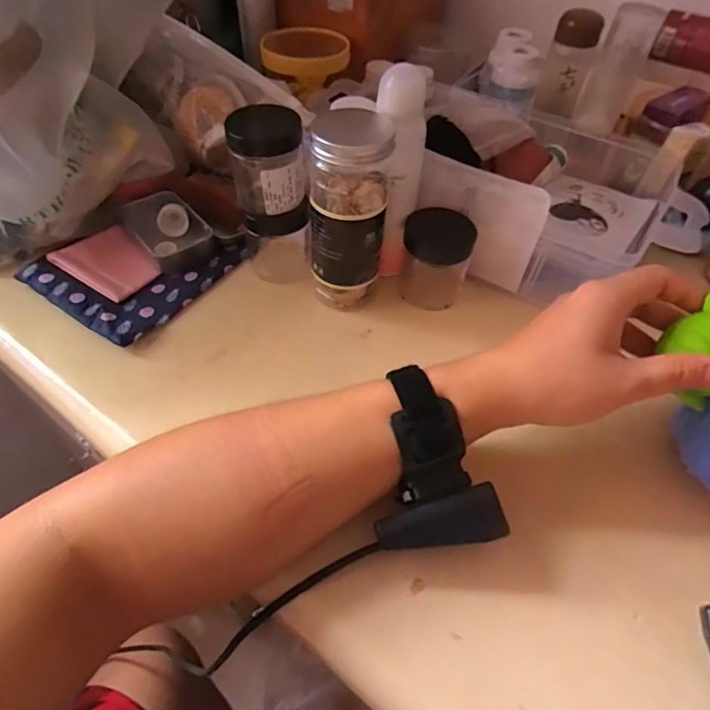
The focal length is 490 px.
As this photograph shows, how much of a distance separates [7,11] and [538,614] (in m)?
0.520

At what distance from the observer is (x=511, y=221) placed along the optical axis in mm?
393

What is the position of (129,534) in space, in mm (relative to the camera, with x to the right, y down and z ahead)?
(-110, 87, 238)

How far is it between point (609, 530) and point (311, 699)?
0.692 meters

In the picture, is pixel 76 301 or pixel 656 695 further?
pixel 76 301

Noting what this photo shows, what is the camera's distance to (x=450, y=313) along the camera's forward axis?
43.4 cm

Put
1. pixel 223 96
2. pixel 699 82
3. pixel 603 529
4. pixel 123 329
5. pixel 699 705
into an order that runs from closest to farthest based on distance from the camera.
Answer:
1. pixel 699 705
2. pixel 603 529
3. pixel 123 329
4. pixel 223 96
5. pixel 699 82

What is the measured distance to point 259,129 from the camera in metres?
0.362

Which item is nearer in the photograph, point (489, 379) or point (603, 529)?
point (489, 379)

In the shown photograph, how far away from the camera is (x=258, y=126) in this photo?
361mm

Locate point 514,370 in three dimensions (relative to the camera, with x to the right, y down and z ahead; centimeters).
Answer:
(8.6, 0.8, 27.0)

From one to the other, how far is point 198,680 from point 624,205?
0.693 metres

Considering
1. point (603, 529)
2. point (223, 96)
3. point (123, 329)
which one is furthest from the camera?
point (223, 96)

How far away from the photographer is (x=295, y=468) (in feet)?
0.839

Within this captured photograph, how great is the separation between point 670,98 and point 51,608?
630 millimetres

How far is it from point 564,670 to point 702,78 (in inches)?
24.56

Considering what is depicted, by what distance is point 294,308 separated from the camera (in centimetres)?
42.4

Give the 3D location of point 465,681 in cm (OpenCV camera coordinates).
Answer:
(5.7, 16.9, 26.5)

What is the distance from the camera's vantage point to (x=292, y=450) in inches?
10.15

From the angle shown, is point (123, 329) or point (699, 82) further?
point (699, 82)

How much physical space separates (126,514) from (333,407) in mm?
117

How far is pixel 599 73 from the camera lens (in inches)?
19.86

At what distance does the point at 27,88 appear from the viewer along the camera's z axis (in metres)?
0.340
